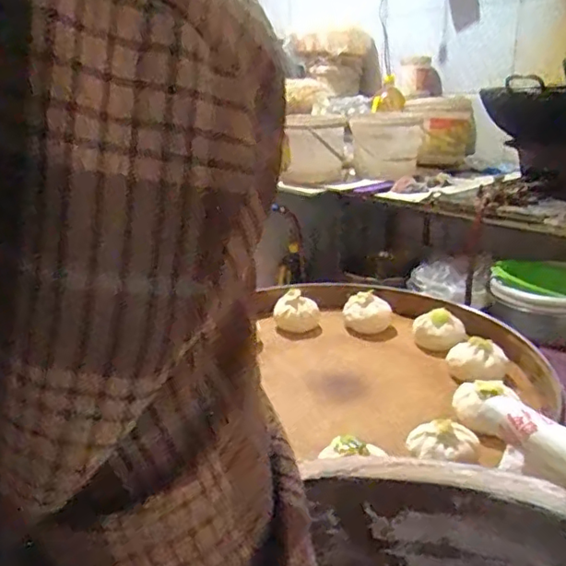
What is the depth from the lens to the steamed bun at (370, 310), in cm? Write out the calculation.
Edges: (342, 313), (392, 313)
Actual size parallel to the image plane ≈ 7.4 cm
Size in pixels = 392 − 342 = 50 px
Focal length ≈ 580 px
Depth = focal length × actual size / size in pixels = 580 × 7.4 / 50 = 85.8 cm
